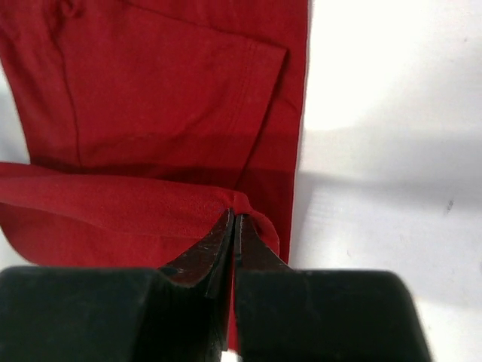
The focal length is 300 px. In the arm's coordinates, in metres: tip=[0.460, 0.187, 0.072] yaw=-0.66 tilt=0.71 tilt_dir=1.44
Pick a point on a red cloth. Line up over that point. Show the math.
Red cloth: pixel (139, 93)
Where the gripper would land: (271, 187)
Error right in the image ~ -0.103 m
Error up in the image ~ 0.059 m
Image right, in the arm's axes = (cos(yaw), sin(yaw)) = (cos(-0.66), sin(-0.66)) = (0.790, -0.613)
Image up, in the arm's axes = (-sin(yaw), cos(yaw)) = (0.613, 0.790)
Move = error right * image right + error up * image up = -0.103 * (0.790, -0.613) + 0.059 * (0.613, 0.790) = (-0.045, 0.110) m
Goal = tip + move = (0.460, 0.187) + (-0.045, 0.110) = (0.415, 0.297) m
Length of the move = sqrt((-0.045)**2 + 0.110**2) = 0.119 m
Lined up before the move (within 0.02 m)? 0.119 >= 0.02, so no
